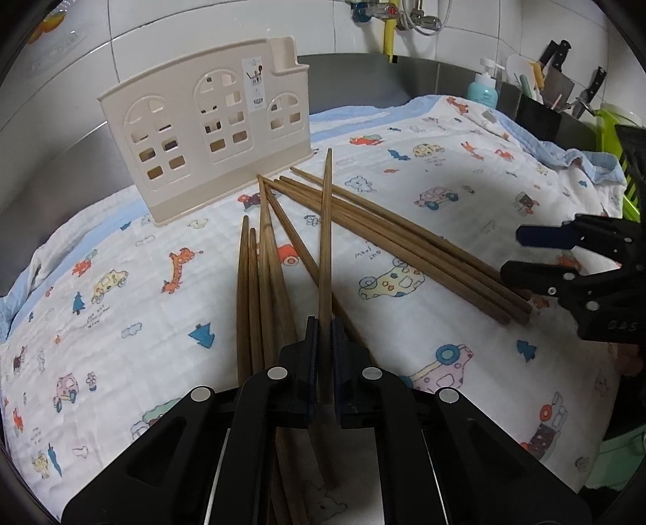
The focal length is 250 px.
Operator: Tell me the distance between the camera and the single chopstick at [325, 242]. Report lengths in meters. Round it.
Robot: 0.17 m
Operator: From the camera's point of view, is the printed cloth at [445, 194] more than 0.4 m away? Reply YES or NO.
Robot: NO
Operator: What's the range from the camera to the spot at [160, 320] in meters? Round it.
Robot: 0.14 m
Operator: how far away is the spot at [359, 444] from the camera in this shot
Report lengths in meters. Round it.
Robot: 0.10 m
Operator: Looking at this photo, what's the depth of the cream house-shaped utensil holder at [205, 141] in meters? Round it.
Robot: 0.17 m
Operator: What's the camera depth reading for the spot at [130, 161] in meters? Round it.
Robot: 0.15 m
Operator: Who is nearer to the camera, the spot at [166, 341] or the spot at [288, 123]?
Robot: the spot at [166, 341]
